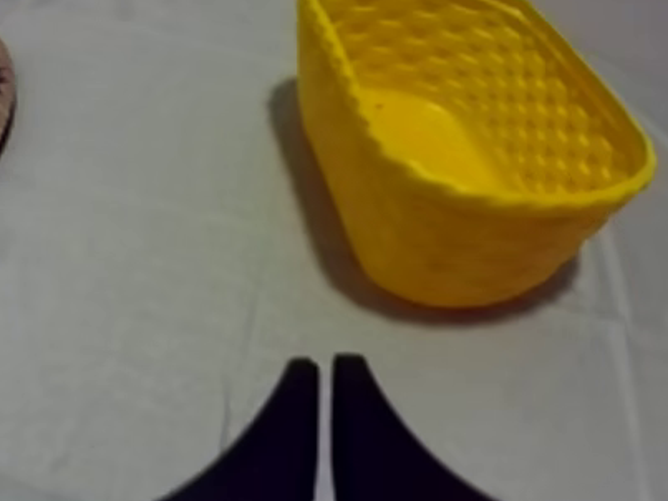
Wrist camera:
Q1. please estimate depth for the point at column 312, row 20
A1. Estimated at 31.9cm.

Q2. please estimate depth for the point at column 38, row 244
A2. Estimated at 31.1cm.

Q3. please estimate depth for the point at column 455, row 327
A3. Estimated at 34.7cm.

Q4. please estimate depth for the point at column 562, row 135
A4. Estimated at 39.0cm.

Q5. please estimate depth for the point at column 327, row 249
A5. Estimated at 36.1cm.

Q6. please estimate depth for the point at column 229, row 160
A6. Estimated at 38.7cm.

